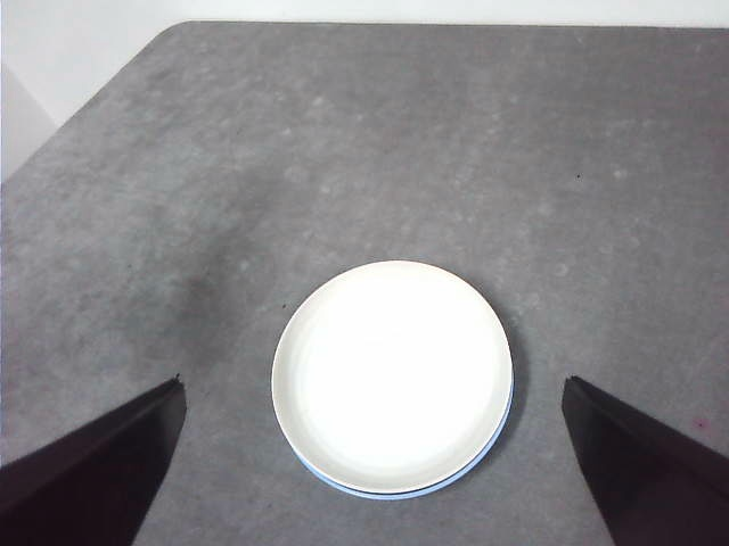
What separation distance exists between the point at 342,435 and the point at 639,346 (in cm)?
25.7

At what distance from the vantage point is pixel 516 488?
1.270 ft

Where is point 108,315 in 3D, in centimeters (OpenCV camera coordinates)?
(-29.1, 4.9, 56.6)

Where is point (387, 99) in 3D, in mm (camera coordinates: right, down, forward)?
(19, -230, 686)

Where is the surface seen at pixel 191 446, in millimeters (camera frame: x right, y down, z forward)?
(-162, 156, 459)

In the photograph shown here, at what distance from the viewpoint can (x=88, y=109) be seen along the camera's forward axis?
82.9 centimetres

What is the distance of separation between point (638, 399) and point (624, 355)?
0.038m

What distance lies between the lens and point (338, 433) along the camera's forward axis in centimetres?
43.2

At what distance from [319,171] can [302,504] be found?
381mm

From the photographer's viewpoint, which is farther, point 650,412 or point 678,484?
point 650,412

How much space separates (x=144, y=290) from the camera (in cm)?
57.7

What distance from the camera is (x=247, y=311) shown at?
532 millimetres

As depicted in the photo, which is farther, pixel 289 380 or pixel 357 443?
pixel 289 380

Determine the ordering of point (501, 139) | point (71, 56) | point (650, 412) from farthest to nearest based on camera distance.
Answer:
point (71, 56) → point (501, 139) → point (650, 412)

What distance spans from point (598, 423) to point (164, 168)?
0.701 meters

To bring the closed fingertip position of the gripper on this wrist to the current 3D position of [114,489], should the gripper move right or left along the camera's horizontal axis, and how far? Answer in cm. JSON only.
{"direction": "left", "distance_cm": 4.9}

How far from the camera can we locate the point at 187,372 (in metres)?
0.503

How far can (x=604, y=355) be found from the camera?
1.408 ft

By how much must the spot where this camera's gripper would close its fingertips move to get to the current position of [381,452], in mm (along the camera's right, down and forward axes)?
(5, 117, 294)

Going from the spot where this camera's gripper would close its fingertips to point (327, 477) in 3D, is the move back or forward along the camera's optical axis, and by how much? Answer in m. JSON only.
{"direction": "forward", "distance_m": 0.277}

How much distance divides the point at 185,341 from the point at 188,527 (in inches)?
6.98

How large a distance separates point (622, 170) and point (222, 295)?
1.443 feet

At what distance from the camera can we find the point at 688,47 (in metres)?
0.622

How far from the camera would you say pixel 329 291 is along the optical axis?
0.497 m

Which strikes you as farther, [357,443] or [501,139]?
[501,139]

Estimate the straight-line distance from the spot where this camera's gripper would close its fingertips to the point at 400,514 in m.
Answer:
0.313

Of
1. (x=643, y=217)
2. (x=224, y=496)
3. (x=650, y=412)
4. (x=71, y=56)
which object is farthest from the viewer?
(x=71, y=56)
